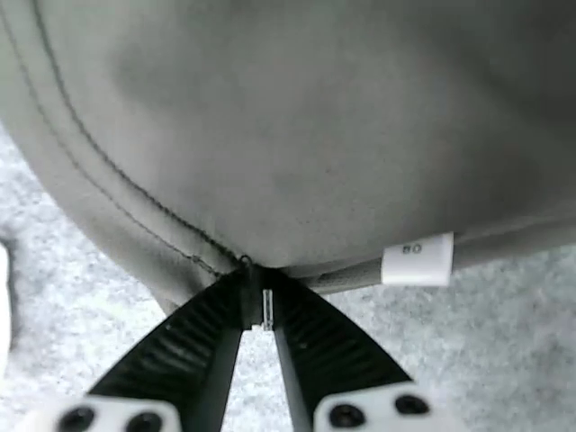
The image puts the point at <166, 351> at a depth of 0.092 m.
Between the point at <555, 342> and the point at <179, 312>, the object deeper in the scene is the point at <555, 342>.
Going straight from the point at <198, 308> to the point at <166, 351> covers 0.016 m.
The estimated distance from the point at <410, 348> to the point at <555, 342> is 0.051 m.
Seen from the camera, the point at <488, 290> lies further off than the point at <169, 329> by about 0.026 m.
The camera sees the point at <198, 308> at a depth of 0.106 m.
